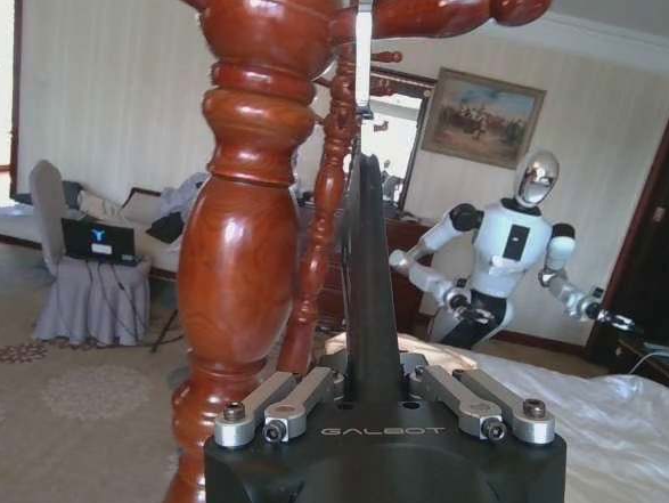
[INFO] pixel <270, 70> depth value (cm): 26.6
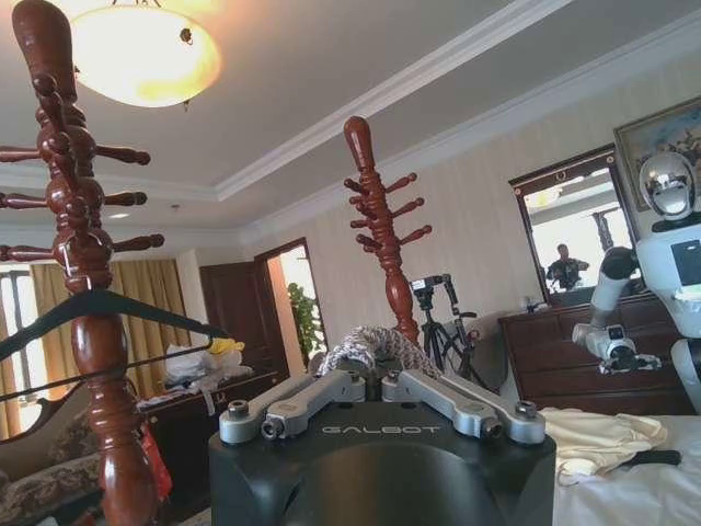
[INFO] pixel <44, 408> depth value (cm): 371.9
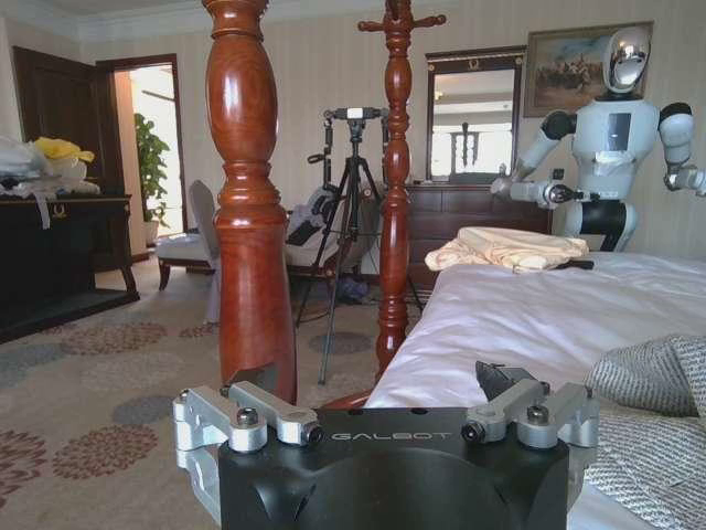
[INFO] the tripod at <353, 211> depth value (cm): 223.4
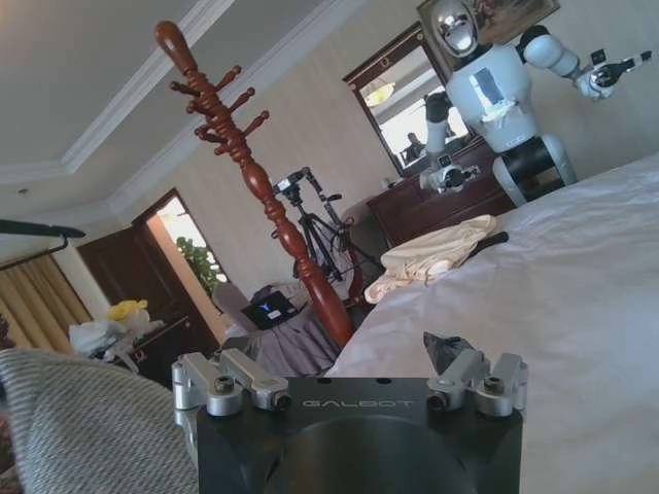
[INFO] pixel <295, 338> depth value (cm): 287.0
